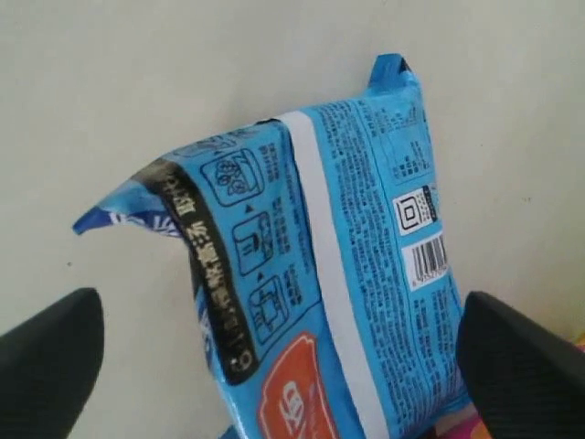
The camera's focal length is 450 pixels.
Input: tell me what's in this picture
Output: a blue printed packet with a white stripe and a barcode lies on a pale surface between two dark gripper fingers, with something colorful peeking in at the bottom right.
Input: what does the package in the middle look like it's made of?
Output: it looks like thin, shiny plastic film.
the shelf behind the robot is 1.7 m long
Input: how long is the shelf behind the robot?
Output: 1.7 m
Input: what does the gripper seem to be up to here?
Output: reaching to pick up a package
Input: please estimate depth for pixel [243, 299]
Measure in inches.
Output: 4.9 in
Input: How long would a straight line from pixel [271, 99] to pixel [261, 265] be? Measure in inches.
Output: 3.6 in
Input: If I drew a straight line from the blue bag near [321, 275] to pixel [243, 299], how long would it be? Measure in inches.
Output: 1.3 in
Input: Tell me the distance from the viewpoint to the blue bag near [321, 275]. Measure in inches.
Output: 5.8 in
